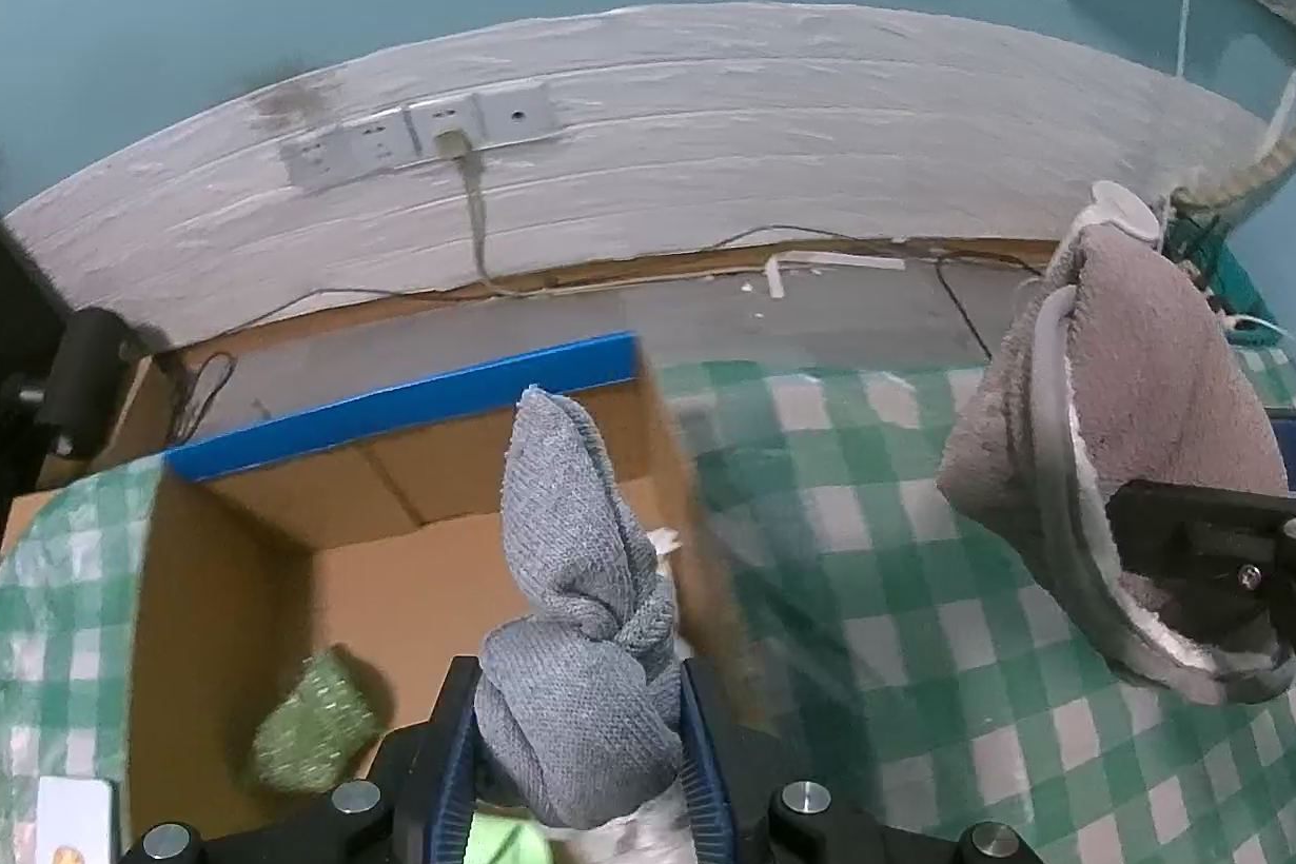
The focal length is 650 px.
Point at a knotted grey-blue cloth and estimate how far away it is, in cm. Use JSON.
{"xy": [576, 698], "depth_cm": 9.8}
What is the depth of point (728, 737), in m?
0.094
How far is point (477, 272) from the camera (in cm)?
89.8
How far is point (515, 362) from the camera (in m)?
0.247
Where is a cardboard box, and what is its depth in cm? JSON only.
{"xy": [348, 522], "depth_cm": 32.6}
